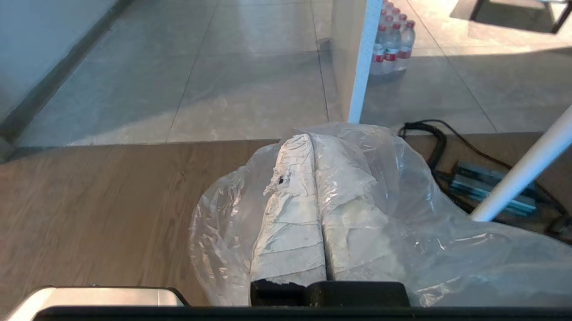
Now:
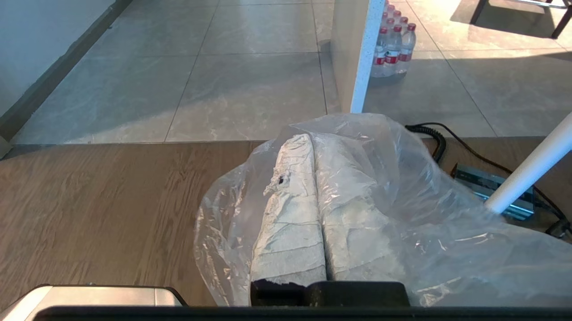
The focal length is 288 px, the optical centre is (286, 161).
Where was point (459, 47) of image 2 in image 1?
[459, 43]
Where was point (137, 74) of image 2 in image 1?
[137, 75]
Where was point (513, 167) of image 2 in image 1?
[512, 163]
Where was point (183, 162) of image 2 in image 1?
[184, 162]
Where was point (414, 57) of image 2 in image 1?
[413, 54]
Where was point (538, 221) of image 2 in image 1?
[540, 217]
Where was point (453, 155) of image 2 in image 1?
[453, 151]
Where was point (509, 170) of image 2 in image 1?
[509, 166]
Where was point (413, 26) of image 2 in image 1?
[412, 23]
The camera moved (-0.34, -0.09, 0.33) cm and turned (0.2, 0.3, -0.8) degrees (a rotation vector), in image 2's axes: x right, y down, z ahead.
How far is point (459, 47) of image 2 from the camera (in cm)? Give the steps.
Match in image 1: (459, 43)
Lens distortion: small
Corrected for the turn = (459, 43) rotated by (-0.2, -0.3, 0.8) degrees = (458, 47)
Shift in x = 458 − 459 = -1 px, too small to triangulate
Depth by eye ≈ 144.2 cm
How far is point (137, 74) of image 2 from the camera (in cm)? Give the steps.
Match in image 1: (137, 75)
Lens distortion: small
Corrected for the turn = (137, 75) rotated by (-0.2, -0.3, 0.8) degrees = (136, 74)
Shift in x = 136 − 137 = -1 px, too small to triangulate
Depth by eye ≈ 133.8 cm
